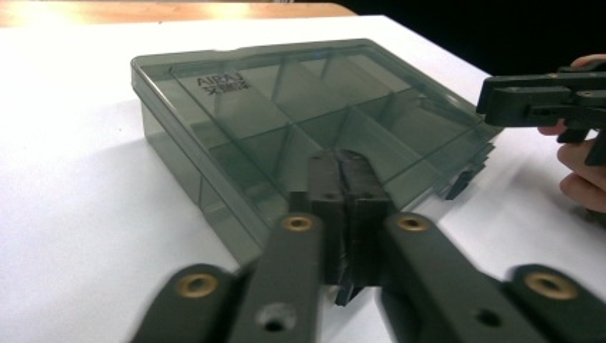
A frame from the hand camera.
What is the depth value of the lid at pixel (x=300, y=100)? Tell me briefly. Estimated at 177 millimetres.
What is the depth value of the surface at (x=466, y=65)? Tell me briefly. Estimated at 452 millimetres.
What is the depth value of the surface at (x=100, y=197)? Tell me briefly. Estimated at 143 millimetres.
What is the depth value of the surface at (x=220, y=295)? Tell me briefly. Estimated at 55 millimetres.
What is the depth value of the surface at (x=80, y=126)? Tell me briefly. Estimated at 170 millimetres.
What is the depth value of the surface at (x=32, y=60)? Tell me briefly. Estimated at 197 millimetres.
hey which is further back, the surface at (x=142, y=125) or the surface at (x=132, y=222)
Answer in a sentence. The surface at (x=142, y=125) is the more distant one.
